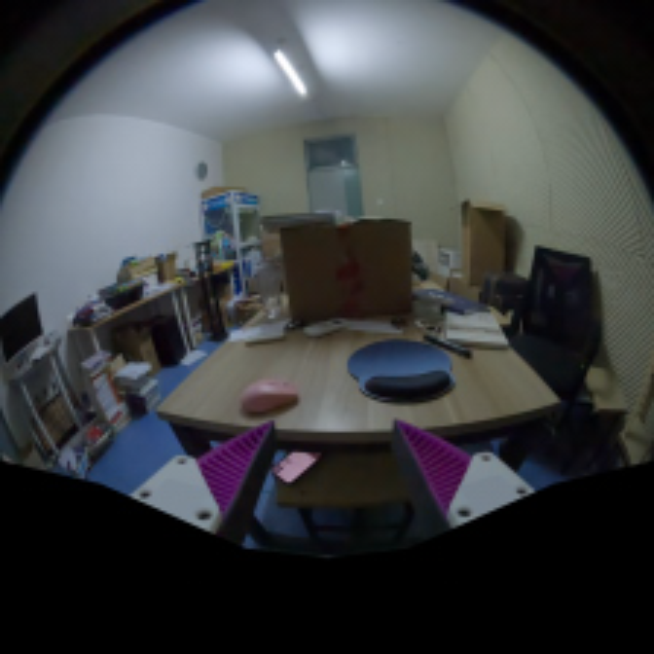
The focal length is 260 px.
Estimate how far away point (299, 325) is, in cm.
81.5
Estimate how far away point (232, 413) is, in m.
0.42
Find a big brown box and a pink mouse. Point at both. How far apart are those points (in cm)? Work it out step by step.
Big brown box: pixel (363, 270), depth ≈ 79.1 cm
Pink mouse: pixel (261, 395), depth ≈ 42.4 cm
Offset across the image ≈ 37.6 cm
Depth offset = 79.1 - 42.4 = 36.7 cm
Distance = √(offset across the image² + depth offset²) = √(37.6² + 36.7²) = 52.5 cm
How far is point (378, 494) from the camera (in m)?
0.51
